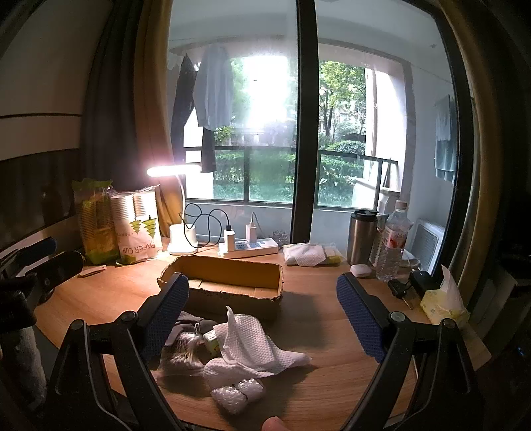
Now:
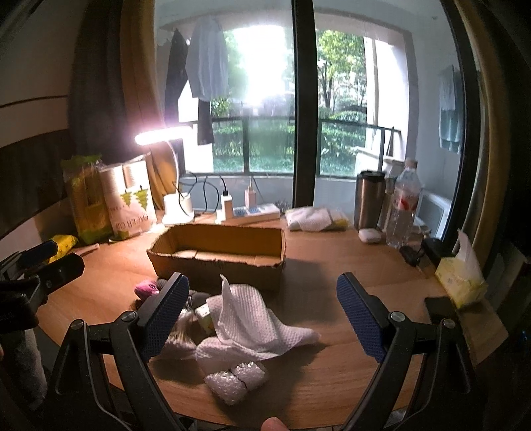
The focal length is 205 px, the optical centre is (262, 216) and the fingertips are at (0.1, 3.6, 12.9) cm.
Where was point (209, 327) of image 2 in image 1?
[215, 349]
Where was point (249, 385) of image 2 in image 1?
[249, 398]
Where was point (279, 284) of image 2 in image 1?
[276, 315]
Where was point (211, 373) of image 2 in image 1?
[217, 387]
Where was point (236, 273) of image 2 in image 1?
[239, 304]
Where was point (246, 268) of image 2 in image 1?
[248, 300]
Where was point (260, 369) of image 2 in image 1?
[260, 384]
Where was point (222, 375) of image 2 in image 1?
[227, 389]
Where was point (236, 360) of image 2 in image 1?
[239, 377]
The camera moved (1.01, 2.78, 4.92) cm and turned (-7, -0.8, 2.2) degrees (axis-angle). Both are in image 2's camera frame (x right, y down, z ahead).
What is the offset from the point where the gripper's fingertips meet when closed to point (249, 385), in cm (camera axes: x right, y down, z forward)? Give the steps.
Match in image 1: (249, 398)
Lens distortion: too large to triangulate
Estimated depth ~ 17.2 cm
Right of the camera ~ -1.5 cm
Down from the camera ~ 19.1 cm
Offset = (right, down, depth) - fingertips = (-1.5, 19.1, 17.2) - (0.1, 3.6, 12.9) = (-1.6, 15.5, 4.3) cm
Between the fingers? no
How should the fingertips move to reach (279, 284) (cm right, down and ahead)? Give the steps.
Match in image 1: (276, 315)
Lens distortion: small
Without the rotation = (276, 315) rotated by (7, 0.8, -2.2) degrees = (281, 285)
Disparity in x = 281 - 279 = 2 px, too small to triangulate
Estimated depth ~ 34.2 cm
Right of the camera ~ 3.0 cm
Down from the camera ~ 11.8 cm
Offset = (right, down, depth) - fingertips = (3.0, 11.8, 34.2) - (0.1, 3.6, 12.9) = (2.9, 8.2, 21.3) cm
Between the fingers? no
